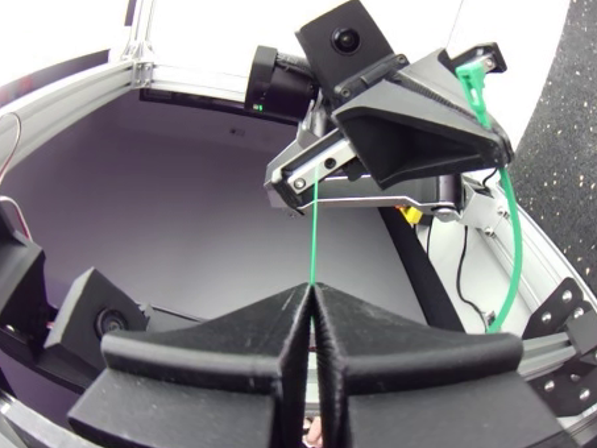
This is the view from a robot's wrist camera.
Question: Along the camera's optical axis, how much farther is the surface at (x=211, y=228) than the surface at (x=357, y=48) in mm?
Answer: Approximately 1512 millimeters.

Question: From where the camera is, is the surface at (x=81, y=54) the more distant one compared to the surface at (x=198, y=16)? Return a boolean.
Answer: False

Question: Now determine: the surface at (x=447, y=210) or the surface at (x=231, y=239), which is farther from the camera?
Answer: The surface at (x=231, y=239).

